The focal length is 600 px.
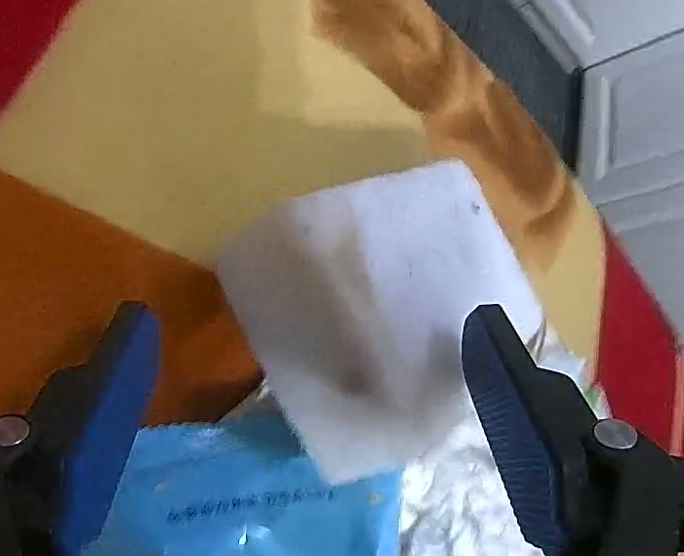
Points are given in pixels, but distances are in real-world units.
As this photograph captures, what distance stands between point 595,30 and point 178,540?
1.506m

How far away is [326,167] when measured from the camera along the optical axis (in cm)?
17.4

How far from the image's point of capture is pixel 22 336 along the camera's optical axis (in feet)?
0.376

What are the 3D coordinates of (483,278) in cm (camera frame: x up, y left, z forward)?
(-0.1, -3.6, 14.9)

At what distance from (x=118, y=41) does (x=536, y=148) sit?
18.5 centimetres

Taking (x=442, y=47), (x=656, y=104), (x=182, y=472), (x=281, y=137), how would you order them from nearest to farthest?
(x=182, y=472) → (x=281, y=137) → (x=442, y=47) → (x=656, y=104)

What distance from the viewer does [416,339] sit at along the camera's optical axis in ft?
0.424

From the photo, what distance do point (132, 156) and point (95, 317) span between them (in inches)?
1.54

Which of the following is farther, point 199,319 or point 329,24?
point 329,24

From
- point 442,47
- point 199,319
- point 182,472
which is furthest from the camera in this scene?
point 442,47

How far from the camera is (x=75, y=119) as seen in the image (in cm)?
12.6

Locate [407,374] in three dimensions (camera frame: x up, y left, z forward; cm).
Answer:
(-2.0, -1.4, 12.5)

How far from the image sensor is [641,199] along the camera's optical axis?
1.106 metres

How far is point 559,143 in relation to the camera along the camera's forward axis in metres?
1.346

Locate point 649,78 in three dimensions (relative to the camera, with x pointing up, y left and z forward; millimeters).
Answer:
(435, -730, 1224)

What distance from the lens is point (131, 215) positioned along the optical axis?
13.4 cm

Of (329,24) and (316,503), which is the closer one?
(316,503)

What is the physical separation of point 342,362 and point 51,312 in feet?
0.207

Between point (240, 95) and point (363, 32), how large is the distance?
5.9 cm

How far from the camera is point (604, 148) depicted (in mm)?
1250

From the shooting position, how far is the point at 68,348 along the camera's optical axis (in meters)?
0.121

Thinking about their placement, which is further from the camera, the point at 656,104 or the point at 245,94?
the point at 656,104
